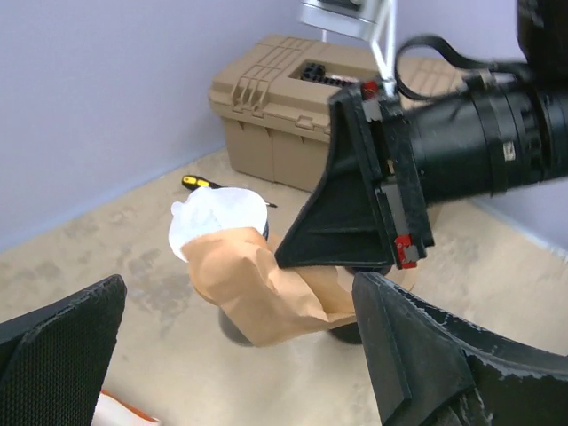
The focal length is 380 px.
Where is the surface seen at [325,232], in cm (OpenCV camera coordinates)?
(2.5, 1.3, 24.0)

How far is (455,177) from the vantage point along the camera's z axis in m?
0.198

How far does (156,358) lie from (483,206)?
642 millimetres

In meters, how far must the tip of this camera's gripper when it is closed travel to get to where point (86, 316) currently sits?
0.059

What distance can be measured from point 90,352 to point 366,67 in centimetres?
64.2

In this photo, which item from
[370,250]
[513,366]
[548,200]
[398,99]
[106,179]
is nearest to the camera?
[513,366]

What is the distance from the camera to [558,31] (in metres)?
0.162

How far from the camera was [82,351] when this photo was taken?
105mm

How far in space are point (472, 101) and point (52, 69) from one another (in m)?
0.622

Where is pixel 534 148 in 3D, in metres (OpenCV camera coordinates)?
(0.118, -0.030, 0.185)

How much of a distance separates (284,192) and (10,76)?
48.7 centimetres

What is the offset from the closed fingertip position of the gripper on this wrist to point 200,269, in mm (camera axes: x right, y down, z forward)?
(-50, 18, 143)

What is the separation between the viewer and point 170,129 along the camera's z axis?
0.771m

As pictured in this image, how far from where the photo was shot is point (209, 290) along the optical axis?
0.958 ft

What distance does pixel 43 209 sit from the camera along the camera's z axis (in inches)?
27.05

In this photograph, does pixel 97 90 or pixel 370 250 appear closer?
pixel 370 250

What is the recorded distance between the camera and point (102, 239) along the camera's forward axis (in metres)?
0.677

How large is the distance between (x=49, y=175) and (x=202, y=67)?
350mm

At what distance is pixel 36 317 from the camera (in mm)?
92

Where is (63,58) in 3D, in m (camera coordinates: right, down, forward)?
(-0.347, -0.243, 0.580)

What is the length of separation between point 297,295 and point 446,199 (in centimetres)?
11.5

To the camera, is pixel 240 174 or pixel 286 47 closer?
pixel 286 47

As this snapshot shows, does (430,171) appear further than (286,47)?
No

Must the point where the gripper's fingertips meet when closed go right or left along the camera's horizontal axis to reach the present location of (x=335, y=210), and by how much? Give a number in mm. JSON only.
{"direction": "right", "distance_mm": 46}

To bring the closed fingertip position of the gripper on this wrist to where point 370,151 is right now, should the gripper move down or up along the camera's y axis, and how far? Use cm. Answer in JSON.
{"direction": "up", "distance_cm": 5.7}

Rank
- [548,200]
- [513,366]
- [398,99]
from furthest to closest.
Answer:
[548,200] → [398,99] → [513,366]

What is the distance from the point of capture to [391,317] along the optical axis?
0.363 ft
